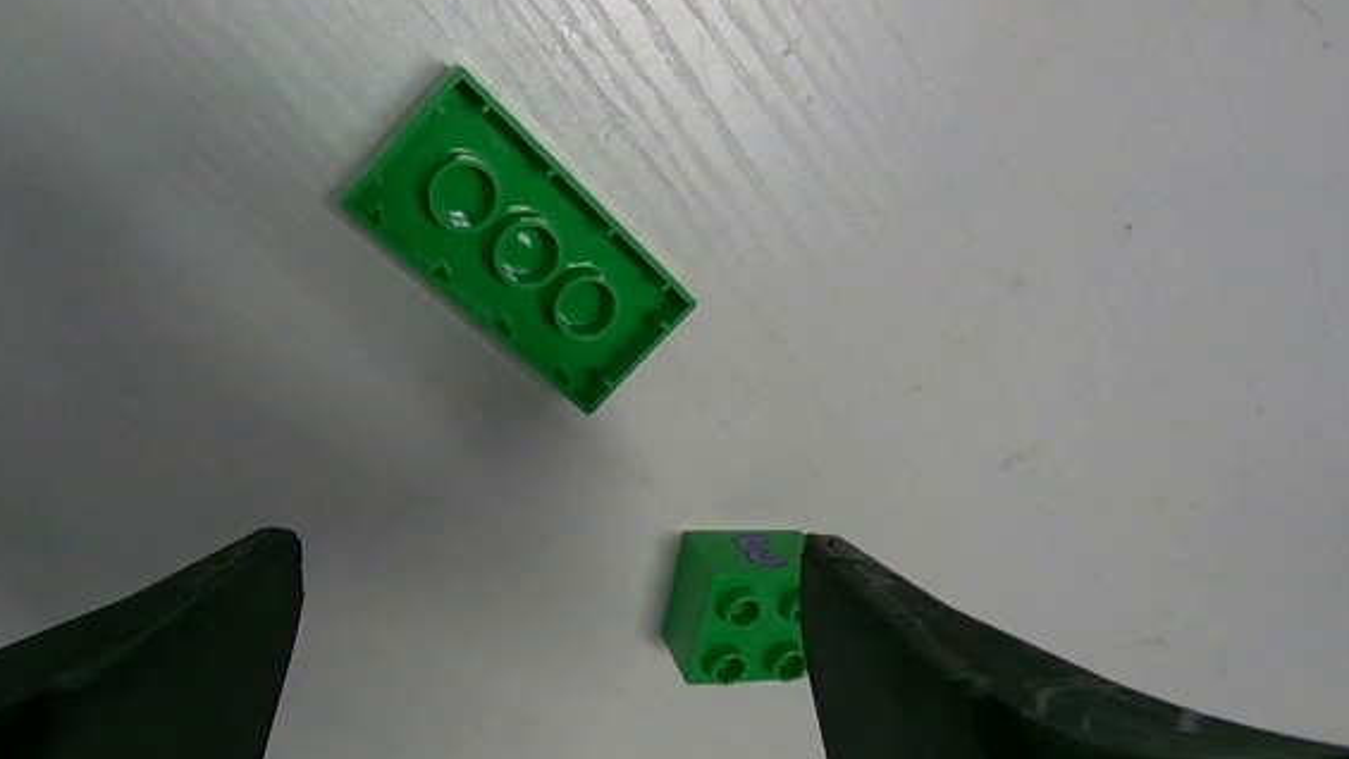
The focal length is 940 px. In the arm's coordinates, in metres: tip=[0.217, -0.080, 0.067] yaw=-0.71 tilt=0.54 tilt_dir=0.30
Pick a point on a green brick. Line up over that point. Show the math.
Green brick: at (466, 199)
Spot straight below the gripper: (475, 419)
Gap right in the picture ~ -0.001 m
Gap up in the picture ~ 0.047 m
Picture right, in the arm's axes = (cos(yaw), sin(yaw)) = (cos(-0.71), sin(-0.71)) = (0.758, -0.652)
Picture up, in the arm's axes = (-sin(yaw), cos(yaw)) = (0.652, 0.758)
Move = gap right * picture right + gap up * picture up = -0.001 * (0.758, -0.652) + 0.047 * (0.652, 0.758) = (0.030, 0.036) m
New position = tip + move = (0.217, -0.080) + (0.030, 0.036) = (0.247, -0.044) m
Length of the move = sqrt(0.030**2 + 0.036**2) = 0.047 m
Lined up before moving (within 0.02 m)? 0.047 >= 0.02, so no
